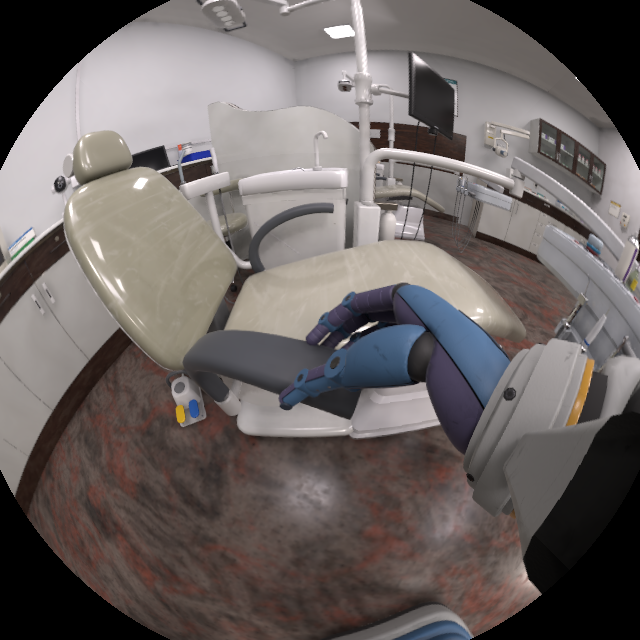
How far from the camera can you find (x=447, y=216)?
256.3 centimetres

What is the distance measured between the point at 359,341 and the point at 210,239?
68.1 cm

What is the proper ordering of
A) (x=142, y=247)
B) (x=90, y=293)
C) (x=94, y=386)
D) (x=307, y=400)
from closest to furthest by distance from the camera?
(x=307, y=400) < (x=142, y=247) < (x=90, y=293) < (x=94, y=386)

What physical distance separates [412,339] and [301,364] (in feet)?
0.392

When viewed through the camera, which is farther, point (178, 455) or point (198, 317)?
point (178, 455)

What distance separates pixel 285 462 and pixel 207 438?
1.048 ft

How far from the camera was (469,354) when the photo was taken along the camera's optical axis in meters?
0.060

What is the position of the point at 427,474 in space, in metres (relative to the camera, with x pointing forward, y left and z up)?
(0.524, -0.365, -0.524)

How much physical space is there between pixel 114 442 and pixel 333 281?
122.3 cm

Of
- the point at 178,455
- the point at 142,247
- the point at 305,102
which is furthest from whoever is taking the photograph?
the point at 305,102

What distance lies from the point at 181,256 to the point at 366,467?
0.845 metres

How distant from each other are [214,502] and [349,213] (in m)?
1.489

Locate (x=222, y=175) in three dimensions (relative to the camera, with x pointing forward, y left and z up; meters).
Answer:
(0.709, 0.424, 0.629)

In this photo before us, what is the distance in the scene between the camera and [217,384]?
0.401 metres

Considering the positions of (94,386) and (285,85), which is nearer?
(94,386)

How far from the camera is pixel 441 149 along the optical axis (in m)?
1.934

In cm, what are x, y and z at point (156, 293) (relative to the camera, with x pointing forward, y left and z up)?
(36.6, 35.6, 5.8)

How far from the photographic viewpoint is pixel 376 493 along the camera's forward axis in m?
0.504

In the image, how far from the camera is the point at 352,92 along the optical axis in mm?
1792

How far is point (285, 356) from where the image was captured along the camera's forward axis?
0.630 ft

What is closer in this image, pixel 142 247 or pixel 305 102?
pixel 142 247

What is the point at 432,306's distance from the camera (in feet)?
0.296

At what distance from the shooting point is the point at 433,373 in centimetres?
6.9
